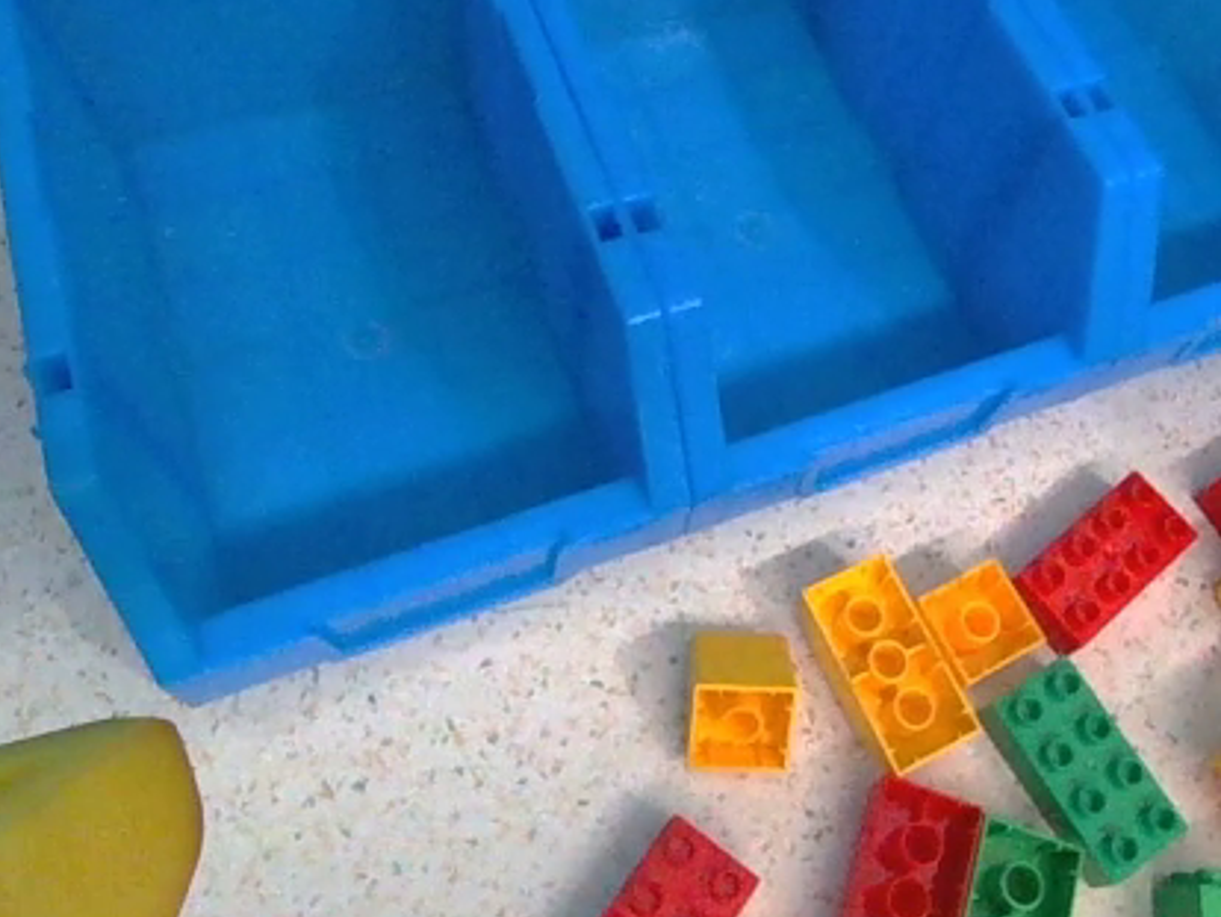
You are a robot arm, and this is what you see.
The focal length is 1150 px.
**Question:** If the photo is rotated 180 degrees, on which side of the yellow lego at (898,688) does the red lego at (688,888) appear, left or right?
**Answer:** Right.

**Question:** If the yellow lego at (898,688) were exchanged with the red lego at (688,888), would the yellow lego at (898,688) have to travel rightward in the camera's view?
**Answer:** No.

